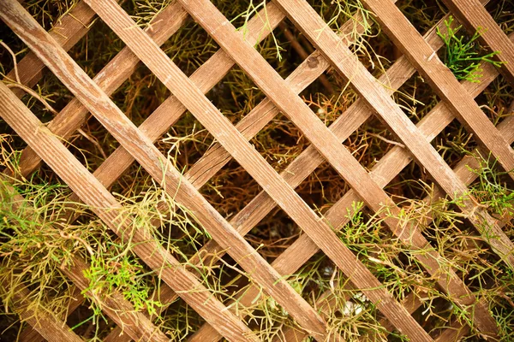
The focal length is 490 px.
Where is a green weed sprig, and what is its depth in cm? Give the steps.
Location: (464, 53)
Endpoints: (445, 20), (481, 75)
Size in the image = √((481 - 445)² + (75 - 20)²) = 66 px
Physical size ≈ 8.0 cm
Depth = focal length · physical size / size in the image = 490 · 8.0 / 66 = 59.4 cm
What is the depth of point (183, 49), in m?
0.674
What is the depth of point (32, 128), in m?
0.549
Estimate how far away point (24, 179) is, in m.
0.558
